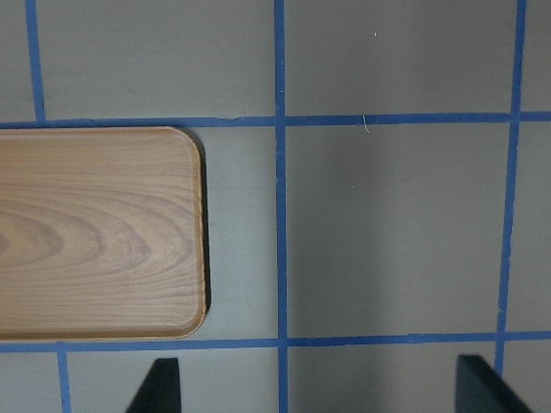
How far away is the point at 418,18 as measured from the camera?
44.7 cm

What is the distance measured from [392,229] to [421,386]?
7.27 inches

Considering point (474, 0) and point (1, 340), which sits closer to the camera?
point (474, 0)

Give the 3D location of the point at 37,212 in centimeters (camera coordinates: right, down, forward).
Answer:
(-24.8, 0.7, 47.4)

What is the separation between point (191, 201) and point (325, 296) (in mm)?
177

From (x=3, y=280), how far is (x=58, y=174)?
0.430ft

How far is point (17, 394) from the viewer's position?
50.9cm

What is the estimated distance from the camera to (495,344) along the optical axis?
1.646ft

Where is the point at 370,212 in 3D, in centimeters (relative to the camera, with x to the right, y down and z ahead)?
(10.1, 0.7, 47.8)

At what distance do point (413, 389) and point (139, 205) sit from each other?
1.196 feet

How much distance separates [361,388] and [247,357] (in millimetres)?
134

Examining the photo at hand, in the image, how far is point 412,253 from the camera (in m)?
0.485

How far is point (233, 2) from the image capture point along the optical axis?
0.444 metres

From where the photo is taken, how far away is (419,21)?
1.469ft

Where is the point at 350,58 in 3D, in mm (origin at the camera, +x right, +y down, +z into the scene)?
(76, -149, 453)

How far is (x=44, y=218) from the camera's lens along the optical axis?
476mm

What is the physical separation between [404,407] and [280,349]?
6.23 inches

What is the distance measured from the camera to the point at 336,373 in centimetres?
50.7

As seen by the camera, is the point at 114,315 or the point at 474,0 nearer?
the point at 474,0

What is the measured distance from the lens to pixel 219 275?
19.22 inches

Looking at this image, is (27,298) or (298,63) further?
(27,298)
